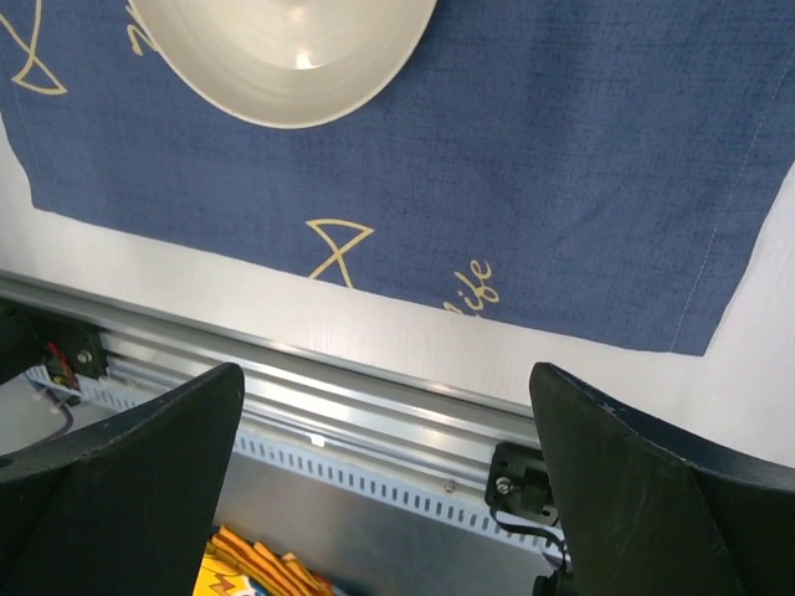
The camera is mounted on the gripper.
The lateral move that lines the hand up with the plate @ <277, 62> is 0.07 meters left.
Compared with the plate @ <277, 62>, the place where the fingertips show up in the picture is lower.
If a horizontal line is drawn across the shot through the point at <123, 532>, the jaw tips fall above it.
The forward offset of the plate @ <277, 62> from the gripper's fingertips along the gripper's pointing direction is 0.22 meters.
